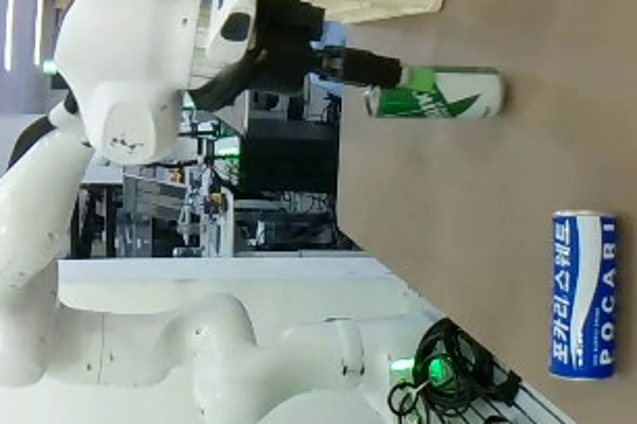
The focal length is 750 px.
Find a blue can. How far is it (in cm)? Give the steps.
Location: (585, 237)
Endpoints: (583, 379), (586, 213)
Apparent span = √((586 − 583)² + (379 − 213)²) = 166 px
Physical span ≈ 13.0 cm
Distance = focal length × physical span / apparent span = 750 × 13.0 / 166 = 58.7 cm
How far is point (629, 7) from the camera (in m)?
0.541
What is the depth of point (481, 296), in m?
0.810
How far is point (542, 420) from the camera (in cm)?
92.0
